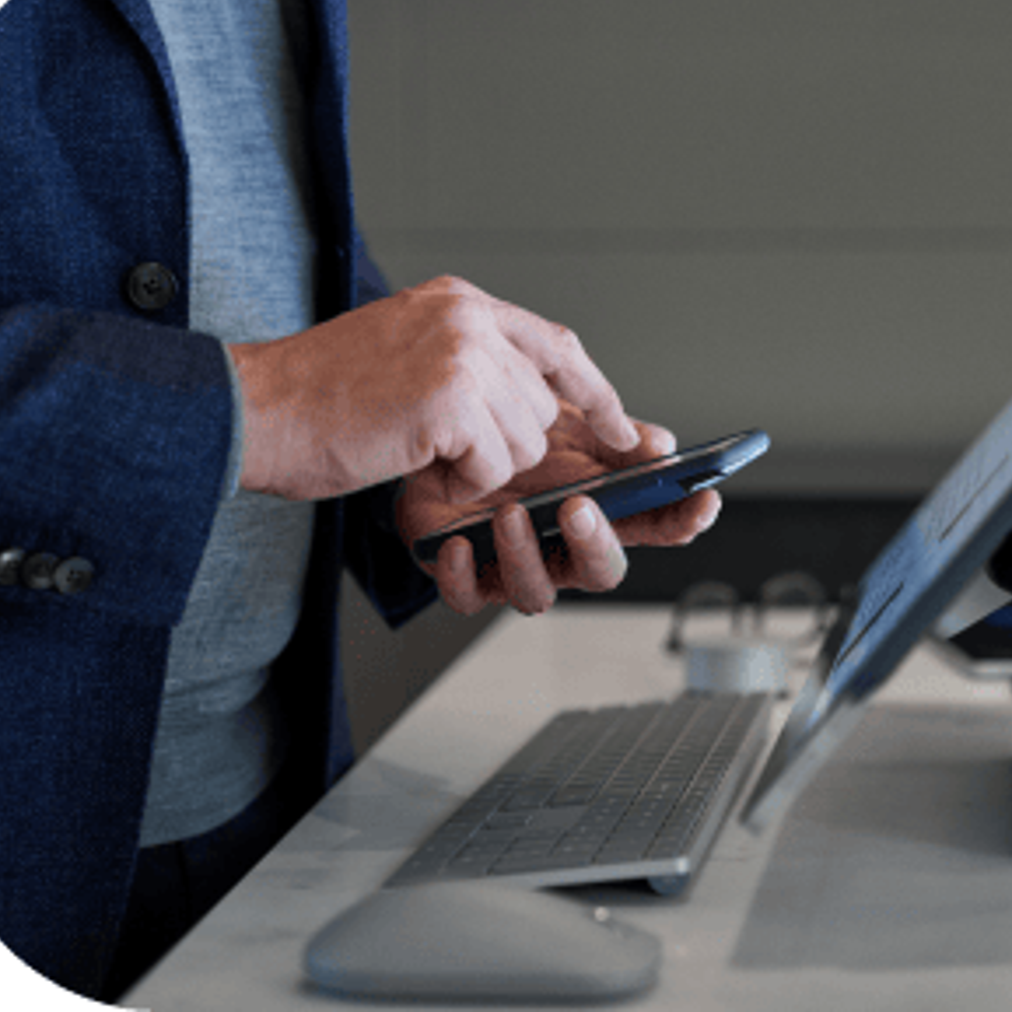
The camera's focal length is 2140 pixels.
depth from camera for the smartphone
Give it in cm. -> 95.5 cm.
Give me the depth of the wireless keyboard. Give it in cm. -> 91.3 cm.
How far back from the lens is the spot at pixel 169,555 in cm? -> 83.6 cm.
